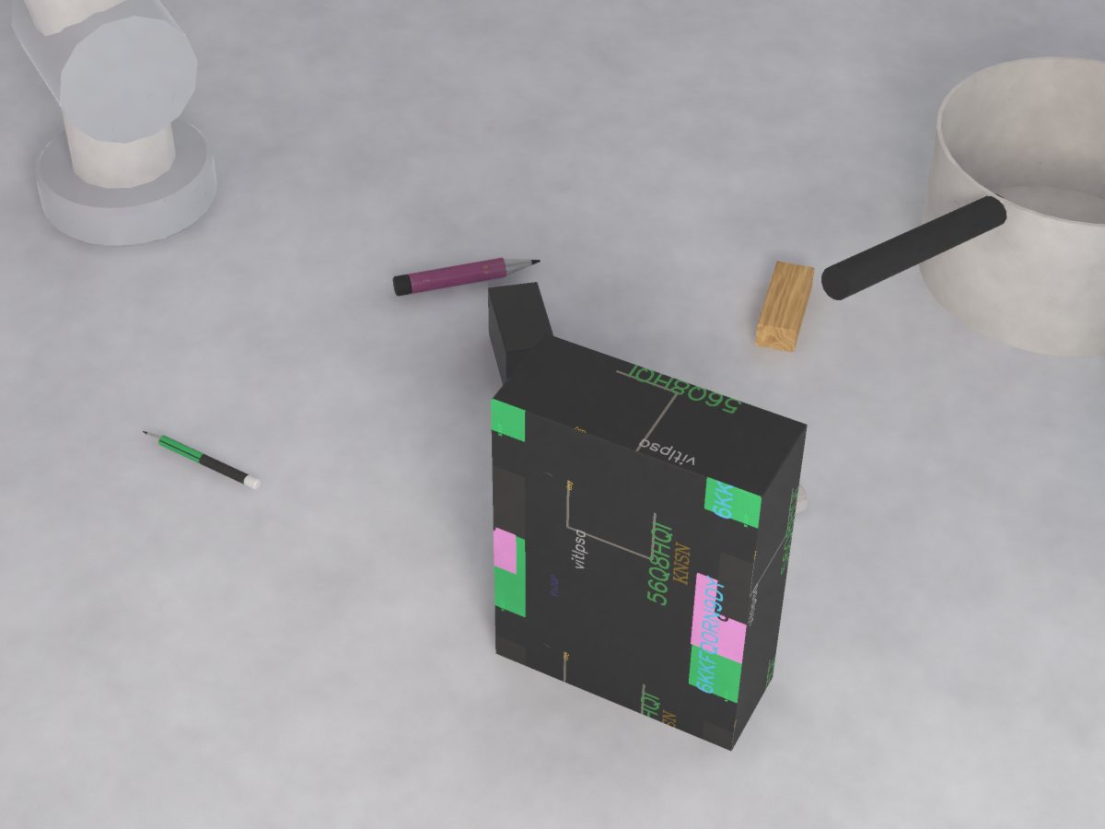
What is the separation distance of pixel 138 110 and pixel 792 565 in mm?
556

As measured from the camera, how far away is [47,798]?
1054mm

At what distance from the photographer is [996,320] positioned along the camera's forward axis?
1.326 m

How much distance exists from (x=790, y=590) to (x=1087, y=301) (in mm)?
307

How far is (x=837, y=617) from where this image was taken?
1.153 meters

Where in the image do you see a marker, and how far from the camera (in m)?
(458, 274), 1.366 m

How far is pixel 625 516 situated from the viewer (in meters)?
0.997

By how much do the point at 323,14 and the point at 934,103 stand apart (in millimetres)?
518

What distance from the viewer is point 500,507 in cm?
104.2

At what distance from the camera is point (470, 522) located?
1.207m

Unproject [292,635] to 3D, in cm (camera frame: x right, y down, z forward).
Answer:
(-15.4, 13.1, 114.0)

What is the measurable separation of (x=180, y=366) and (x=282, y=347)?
7.0 cm

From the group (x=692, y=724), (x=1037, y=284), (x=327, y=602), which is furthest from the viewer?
(x=1037, y=284)

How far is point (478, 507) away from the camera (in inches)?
47.90

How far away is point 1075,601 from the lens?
45.84 inches

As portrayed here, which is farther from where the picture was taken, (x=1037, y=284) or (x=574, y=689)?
(x=1037, y=284)

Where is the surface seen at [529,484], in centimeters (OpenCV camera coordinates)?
(-1.2, 3.7, 101.7)

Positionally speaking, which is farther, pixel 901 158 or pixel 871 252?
pixel 901 158
